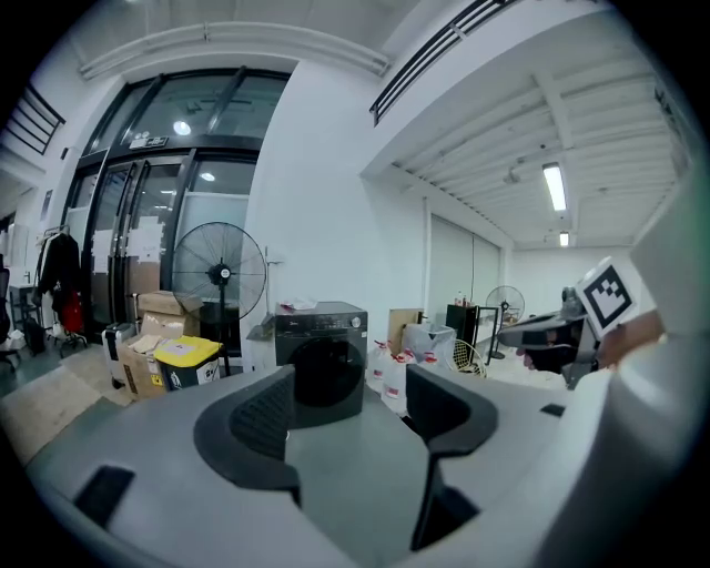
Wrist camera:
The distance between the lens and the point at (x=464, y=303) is two hundred fifty-nine centimetres.
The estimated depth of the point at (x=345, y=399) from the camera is one hundred nine centimetres.
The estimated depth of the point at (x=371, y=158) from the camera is one hundred sixty-four centimetres.
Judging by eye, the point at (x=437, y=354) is one hundred eighty centimetres from the camera.
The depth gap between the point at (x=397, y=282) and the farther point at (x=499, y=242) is one hundred seventy centimetres.
